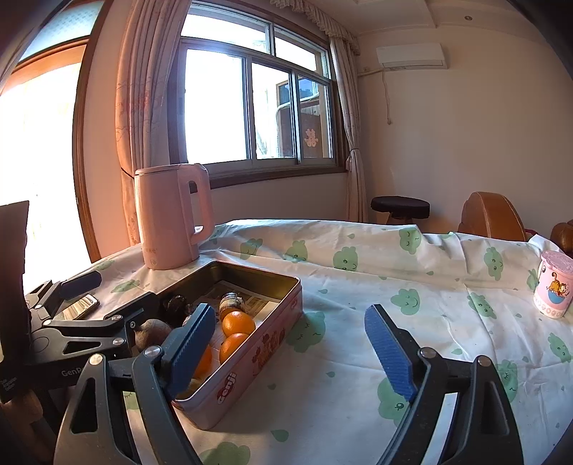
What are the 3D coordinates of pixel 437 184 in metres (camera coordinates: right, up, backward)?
(1.572, 0.660, -1.879)

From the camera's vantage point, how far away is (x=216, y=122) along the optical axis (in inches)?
47.96

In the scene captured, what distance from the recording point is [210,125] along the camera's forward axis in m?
1.19

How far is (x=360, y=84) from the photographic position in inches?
79.19

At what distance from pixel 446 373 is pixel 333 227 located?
0.38 m

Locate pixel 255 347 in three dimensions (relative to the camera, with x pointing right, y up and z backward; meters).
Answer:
(-0.030, -0.090, -0.181)

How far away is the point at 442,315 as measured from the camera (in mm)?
224

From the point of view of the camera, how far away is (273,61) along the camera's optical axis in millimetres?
1322

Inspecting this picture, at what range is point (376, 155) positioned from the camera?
2.25 metres

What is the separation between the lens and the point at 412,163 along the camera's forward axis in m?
2.01

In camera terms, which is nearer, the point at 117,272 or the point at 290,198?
the point at 117,272

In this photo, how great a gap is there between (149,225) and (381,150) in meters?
2.48

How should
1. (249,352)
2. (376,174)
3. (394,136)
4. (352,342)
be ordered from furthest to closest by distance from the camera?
(376,174) → (394,136) → (352,342) → (249,352)

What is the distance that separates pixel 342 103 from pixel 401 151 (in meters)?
0.83

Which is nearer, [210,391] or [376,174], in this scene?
[210,391]

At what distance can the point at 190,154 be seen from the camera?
3.766 feet

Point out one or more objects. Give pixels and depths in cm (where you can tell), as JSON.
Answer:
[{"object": "pink cartoon mug", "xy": [553, 284]}, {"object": "tin", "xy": [258, 354], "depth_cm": 18.5}]

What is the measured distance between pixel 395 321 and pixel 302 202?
1655 millimetres
